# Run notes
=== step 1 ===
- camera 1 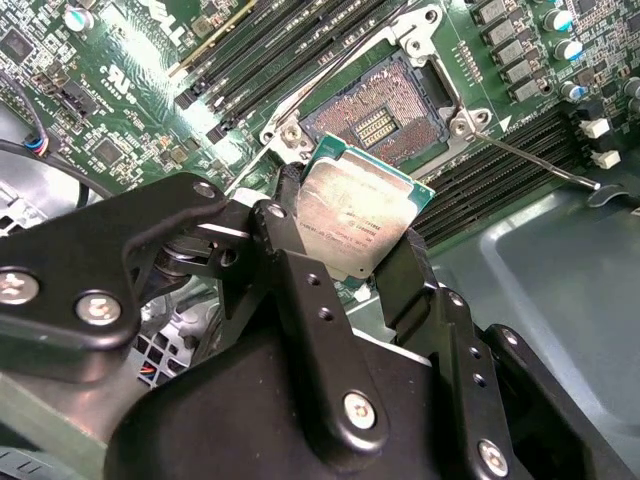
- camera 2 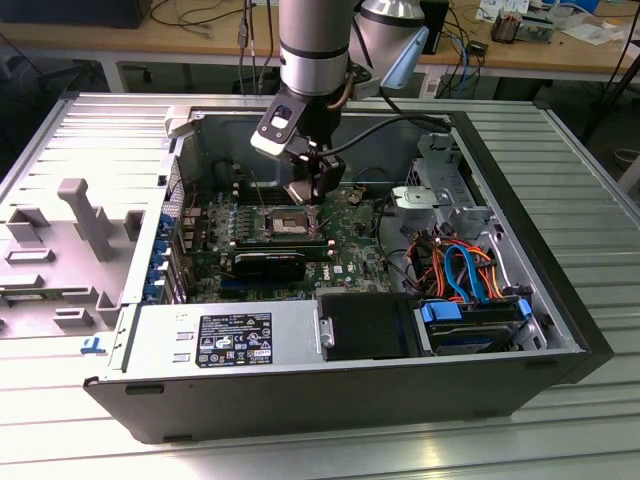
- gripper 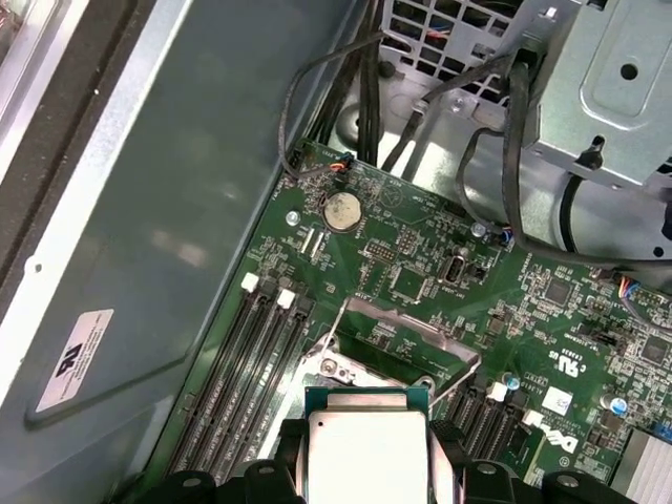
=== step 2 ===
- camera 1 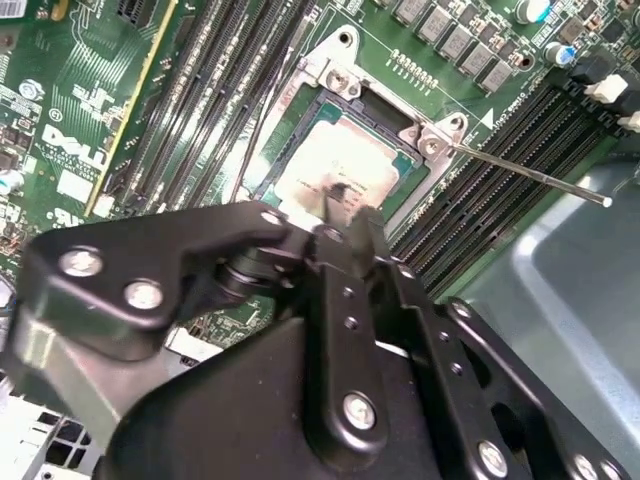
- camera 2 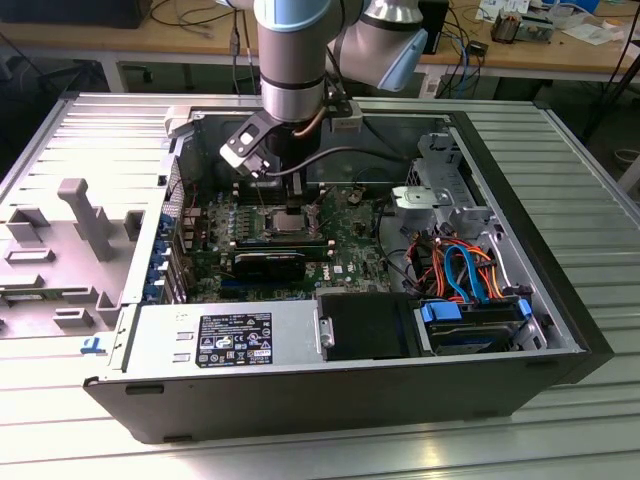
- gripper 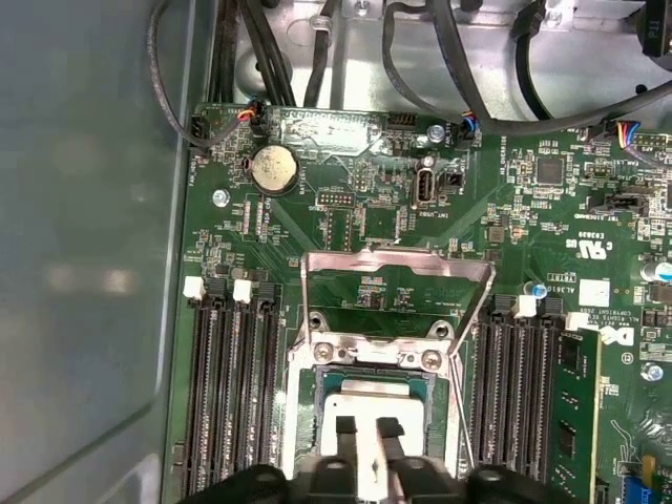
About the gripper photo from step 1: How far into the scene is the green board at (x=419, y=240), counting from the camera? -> 225 mm
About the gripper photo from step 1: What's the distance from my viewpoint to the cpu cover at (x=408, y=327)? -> 223 mm
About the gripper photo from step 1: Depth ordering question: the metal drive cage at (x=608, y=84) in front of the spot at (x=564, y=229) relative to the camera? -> yep
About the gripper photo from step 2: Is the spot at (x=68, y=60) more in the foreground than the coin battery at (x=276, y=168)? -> yep
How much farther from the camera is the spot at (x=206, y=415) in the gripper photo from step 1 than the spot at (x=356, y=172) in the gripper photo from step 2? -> 38 mm
